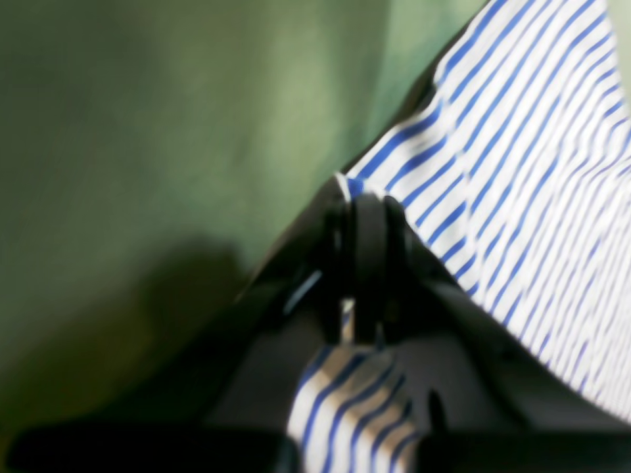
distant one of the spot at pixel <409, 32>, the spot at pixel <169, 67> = the spot at pixel <409, 32>
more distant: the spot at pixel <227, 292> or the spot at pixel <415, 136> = the spot at pixel <415, 136>
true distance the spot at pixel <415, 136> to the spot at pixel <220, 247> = 12.7 cm
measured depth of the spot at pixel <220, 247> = 15.9 cm
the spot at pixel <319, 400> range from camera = 18.2 cm
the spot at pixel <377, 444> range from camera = 20.1 cm
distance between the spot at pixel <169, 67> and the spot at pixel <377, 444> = 21.5 cm
